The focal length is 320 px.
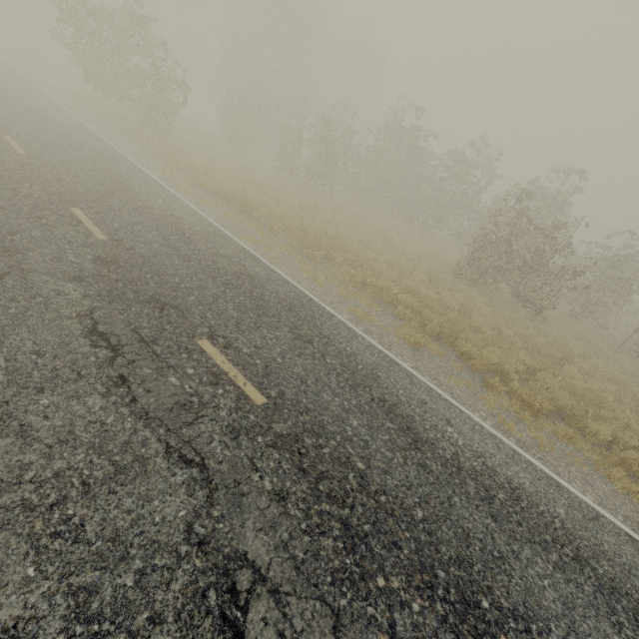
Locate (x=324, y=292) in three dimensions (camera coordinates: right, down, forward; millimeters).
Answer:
(157, -784, 9117)

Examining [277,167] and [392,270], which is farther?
[277,167]

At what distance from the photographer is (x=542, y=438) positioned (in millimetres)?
6781

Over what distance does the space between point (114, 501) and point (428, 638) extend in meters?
3.12

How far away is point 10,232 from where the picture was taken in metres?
5.58

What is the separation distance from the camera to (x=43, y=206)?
6.70 m

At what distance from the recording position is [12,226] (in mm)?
5746

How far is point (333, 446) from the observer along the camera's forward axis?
4.30m

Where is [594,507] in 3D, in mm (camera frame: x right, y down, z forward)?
(4688, 3208, 5445)

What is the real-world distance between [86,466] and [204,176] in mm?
14892

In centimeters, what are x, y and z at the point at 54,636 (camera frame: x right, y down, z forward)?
(-180, 216, 217)

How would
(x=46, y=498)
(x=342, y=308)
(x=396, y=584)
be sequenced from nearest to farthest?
1. (x=46, y=498)
2. (x=396, y=584)
3. (x=342, y=308)

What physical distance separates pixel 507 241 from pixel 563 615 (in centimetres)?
1429

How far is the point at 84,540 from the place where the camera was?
8.61 feet

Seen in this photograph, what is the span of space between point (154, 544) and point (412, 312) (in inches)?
343

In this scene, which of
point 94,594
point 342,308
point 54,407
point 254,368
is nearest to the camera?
point 94,594

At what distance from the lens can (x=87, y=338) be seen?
14.1ft

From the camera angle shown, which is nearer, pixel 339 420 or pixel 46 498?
pixel 46 498

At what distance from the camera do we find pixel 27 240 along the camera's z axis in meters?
5.57

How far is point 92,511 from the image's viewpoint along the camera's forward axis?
2.80m

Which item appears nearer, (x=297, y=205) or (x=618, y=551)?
(x=618, y=551)

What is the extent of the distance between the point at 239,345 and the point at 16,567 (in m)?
3.38

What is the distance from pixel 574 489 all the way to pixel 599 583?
185cm
